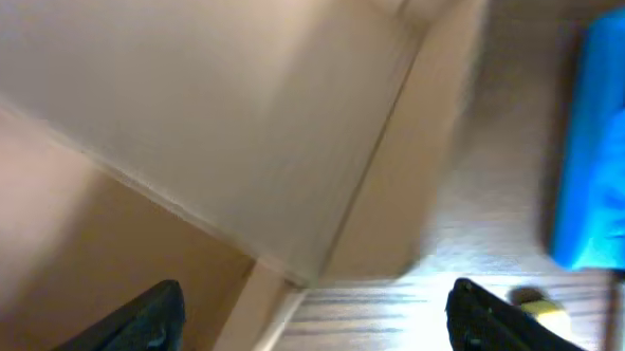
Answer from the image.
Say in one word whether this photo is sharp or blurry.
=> Blurry
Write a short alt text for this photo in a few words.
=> Blurry close-up of an open cardboard box
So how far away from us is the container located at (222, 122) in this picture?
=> 183 mm
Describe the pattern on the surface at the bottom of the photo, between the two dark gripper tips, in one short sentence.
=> It has thin, roughly horizontal streaks like wood grain.
